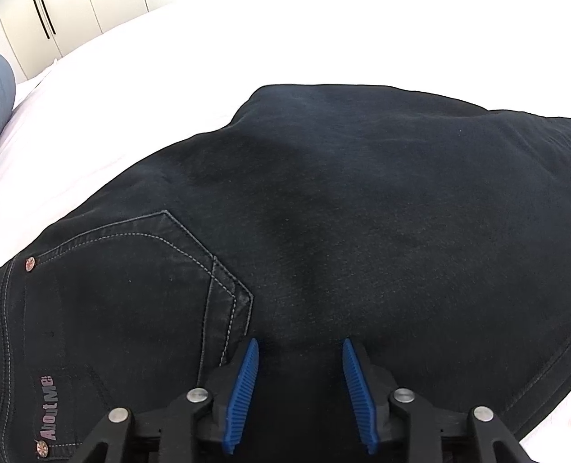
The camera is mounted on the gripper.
Where along the depth axis is the spot at x=394, y=443, counting from the camera?
=> 52 mm
Measured from the camera, is the spot at x=470, y=92 farther than the spot at x=273, y=344?
=> Yep
Between the spot at x=470, y=92 and the spot at x=135, y=336, what's the distance?
=> 442 mm
Which sits in front relative to the camera, the spot at x=231, y=255 or the spot at x=231, y=406?
=> The spot at x=231, y=406
Tell me the distance between the camera and the spot at x=242, y=264.
=> 132 mm
what is distance of the spot at x=135, y=336 to the camera
=> 117 mm
